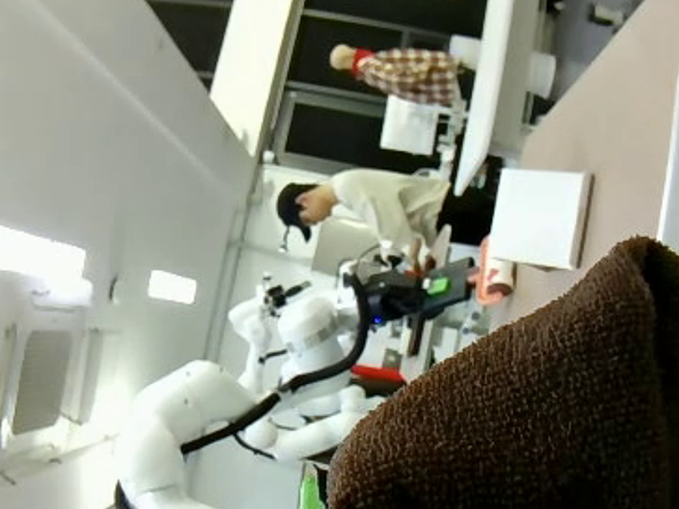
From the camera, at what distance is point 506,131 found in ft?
6.352

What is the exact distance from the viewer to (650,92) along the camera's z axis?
1.889ft

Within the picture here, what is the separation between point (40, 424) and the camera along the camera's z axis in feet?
10.054

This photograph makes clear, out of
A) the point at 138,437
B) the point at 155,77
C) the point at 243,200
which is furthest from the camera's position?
the point at 243,200

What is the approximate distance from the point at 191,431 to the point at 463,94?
12.474 ft

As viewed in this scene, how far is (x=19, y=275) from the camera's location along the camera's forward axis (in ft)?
9.012

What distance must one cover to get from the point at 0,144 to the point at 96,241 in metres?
1.050

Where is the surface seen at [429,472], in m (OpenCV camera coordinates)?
(0.016, 0.038, 0.115)

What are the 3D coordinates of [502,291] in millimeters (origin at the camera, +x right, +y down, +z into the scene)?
(252, 55, 1034)

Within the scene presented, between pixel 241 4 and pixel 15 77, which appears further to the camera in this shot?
pixel 241 4

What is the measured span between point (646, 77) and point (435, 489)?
0.589 meters

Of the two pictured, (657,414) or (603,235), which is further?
(603,235)

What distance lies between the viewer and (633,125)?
2.006 ft

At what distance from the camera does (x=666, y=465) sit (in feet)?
0.356

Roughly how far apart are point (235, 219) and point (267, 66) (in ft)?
4.328

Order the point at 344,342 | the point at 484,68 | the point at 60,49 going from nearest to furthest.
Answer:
the point at 344,342, the point at 484,68, the point at 60,49

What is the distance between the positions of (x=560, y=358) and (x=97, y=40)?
3.300 metres

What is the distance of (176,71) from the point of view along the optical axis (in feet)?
13.257

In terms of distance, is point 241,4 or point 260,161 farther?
point 260,161

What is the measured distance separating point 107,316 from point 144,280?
20.35 inches

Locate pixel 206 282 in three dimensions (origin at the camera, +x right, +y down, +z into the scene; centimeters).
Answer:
(-107.1, 21.8, 542.6)

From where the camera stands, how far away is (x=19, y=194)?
265.0 cm

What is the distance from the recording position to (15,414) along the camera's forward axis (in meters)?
2.826
